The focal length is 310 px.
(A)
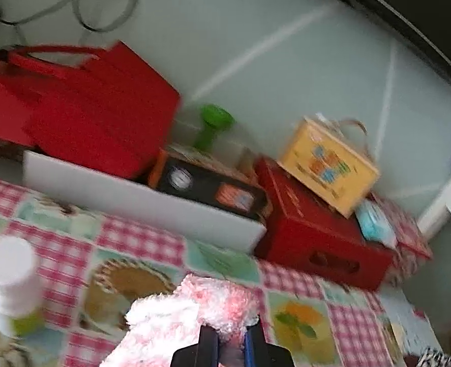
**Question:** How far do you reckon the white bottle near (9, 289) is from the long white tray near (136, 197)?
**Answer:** ~10.8 in

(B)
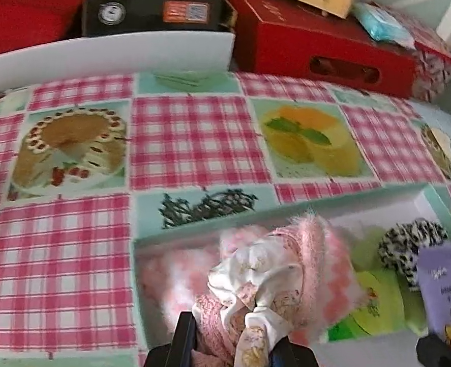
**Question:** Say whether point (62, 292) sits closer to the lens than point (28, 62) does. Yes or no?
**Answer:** yes

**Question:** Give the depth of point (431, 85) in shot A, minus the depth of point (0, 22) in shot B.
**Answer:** 14.9 in

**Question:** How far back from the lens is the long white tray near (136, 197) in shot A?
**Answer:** ~17.7 in

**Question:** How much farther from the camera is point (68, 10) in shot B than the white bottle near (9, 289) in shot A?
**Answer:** 5.2 in

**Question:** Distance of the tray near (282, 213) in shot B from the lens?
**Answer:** ~8.7 in

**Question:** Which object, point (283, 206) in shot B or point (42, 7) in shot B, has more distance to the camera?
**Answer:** point (42, 7) in shot B

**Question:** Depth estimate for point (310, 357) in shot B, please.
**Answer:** ~3.2 in

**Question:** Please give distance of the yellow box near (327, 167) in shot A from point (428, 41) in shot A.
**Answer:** ~13.9 in

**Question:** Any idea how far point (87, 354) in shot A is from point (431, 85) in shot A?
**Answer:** ~35.5 in

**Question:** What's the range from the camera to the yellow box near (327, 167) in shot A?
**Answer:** ~25.3 in

